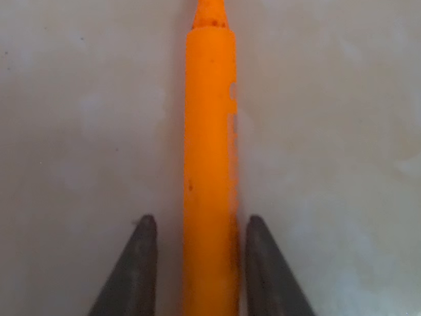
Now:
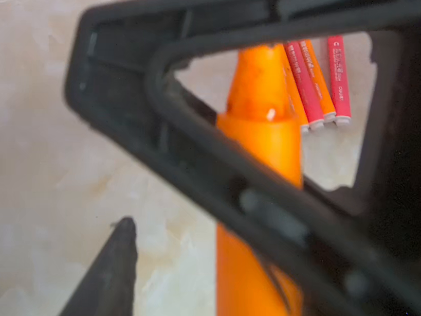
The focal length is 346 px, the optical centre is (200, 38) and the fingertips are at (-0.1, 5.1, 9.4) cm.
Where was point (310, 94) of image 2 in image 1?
out of view
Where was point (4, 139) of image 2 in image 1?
[320, 33]
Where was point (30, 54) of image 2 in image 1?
out of view
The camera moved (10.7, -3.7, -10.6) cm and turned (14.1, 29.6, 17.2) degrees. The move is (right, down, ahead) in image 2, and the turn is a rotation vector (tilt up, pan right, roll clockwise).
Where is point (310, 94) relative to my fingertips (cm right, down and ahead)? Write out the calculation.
In image 1: out of view, so can't triangulate
Depth ≈ 31.5 cm
Right of the camera ≈ 10.1 cm
Down from the camera ≈ 4.8 cm
Offset = (right, down, depth) - fingertips = (10.1, 4.8, 31.5) - (-0.1, 5.1, 9.4) = (10.2, -0.3, 22.1) cm
Would closing now pinch that exact spot? no
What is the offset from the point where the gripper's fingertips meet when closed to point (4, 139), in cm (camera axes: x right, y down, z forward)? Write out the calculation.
In image 1: (320, 33)
Lens distortion: small
Corrected for the turn = (320, 33) rotated by (-14.1, -29.6, -17.2) degrees = (145, 111)
Parallax in x = 145 - 4 = 141 px
Pixels from centre = 145 - 200 = -55 px
Depth = (focal length · move right - pixels from centre · move ahead) / parallax = (346 · 10.7 - (-55) · (-10.6)) / 141 = (3702.2 - 583) / 141 = 3119.2 / 141 = 22.1 cm
Right of the camera ≈ -12.5 cm
Down from the camera ≈ 6.0 cm
Offset = (right, down, depth) - fingertips = (-12.5, 6.0, 22.1) - (-0.1, 5.1, 9.4) = (-12.4, 0.9, 12.7) cm
Would closing now pinch that exact spot? no
